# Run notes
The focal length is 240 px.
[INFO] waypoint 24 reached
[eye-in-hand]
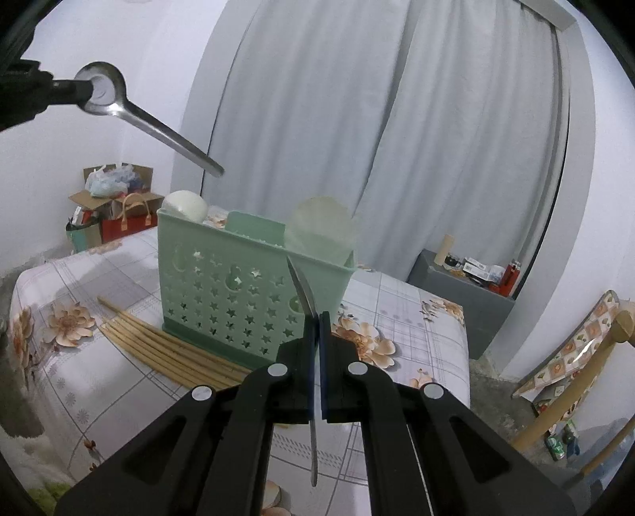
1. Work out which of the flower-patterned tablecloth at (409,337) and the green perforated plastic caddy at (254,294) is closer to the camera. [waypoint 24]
the green perforated plastic caddy
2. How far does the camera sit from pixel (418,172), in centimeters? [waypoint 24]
111.8 centimetres
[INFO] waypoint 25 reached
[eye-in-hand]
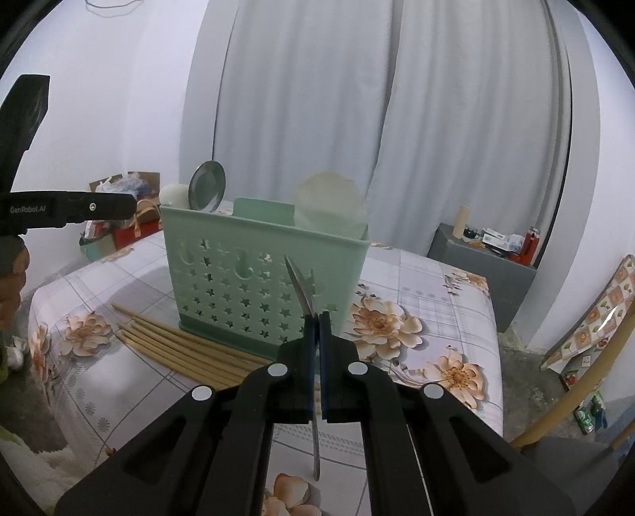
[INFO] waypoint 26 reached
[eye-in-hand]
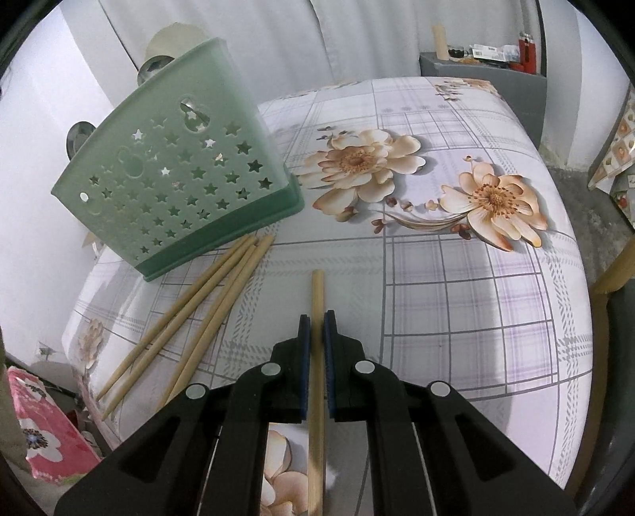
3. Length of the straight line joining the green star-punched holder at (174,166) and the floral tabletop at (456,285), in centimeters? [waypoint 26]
19.2 centimetres
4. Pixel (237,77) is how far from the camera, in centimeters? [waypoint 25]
109.2 centimetres
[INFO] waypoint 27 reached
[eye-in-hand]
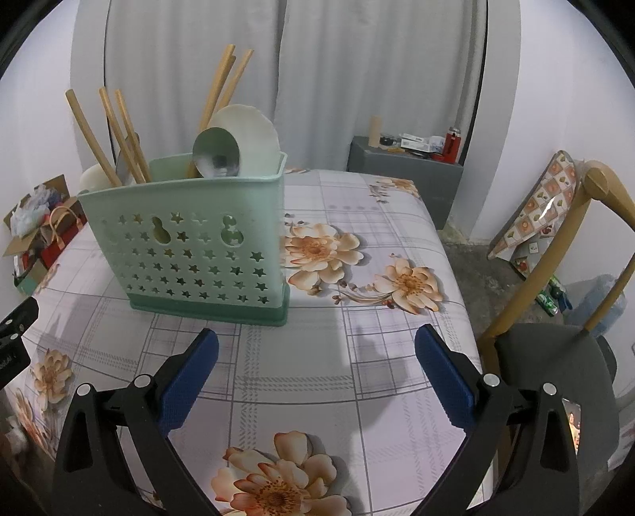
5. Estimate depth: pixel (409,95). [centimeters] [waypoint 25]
91.6 centimetres
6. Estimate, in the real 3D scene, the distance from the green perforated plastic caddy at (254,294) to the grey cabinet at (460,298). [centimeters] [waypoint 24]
107.2 centimetres
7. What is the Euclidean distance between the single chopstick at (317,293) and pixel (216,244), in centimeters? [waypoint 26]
10.9 centimetres
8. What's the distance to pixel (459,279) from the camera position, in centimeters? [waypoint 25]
45.6 centimetres
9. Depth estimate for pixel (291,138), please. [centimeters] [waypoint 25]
122.5 centimetres
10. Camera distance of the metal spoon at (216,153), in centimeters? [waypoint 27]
16.5 centimetres
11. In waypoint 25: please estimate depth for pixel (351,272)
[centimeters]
17.4 centimetres
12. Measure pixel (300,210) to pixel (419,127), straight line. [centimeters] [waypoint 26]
16.3 centimetres
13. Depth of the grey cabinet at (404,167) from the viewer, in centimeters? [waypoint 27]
100.4 centimetres
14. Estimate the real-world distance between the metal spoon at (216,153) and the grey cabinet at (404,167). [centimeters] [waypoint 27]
103.0 centimetres
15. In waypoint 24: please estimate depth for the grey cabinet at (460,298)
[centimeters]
97.6 centimetres
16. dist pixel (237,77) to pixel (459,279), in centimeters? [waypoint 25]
150.8 centimetres
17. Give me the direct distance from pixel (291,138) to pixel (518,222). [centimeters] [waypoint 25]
141.2 centimetres
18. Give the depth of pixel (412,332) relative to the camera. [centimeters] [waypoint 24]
37.7 centimetres
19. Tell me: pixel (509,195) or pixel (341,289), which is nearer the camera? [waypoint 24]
pixel (341,289)
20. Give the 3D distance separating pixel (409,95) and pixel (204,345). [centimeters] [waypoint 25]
126.7 centimetres
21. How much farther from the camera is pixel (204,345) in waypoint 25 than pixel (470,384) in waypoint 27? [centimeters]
17.3 centimetres
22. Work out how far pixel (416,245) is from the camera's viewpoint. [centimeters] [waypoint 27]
33.5 centimetres
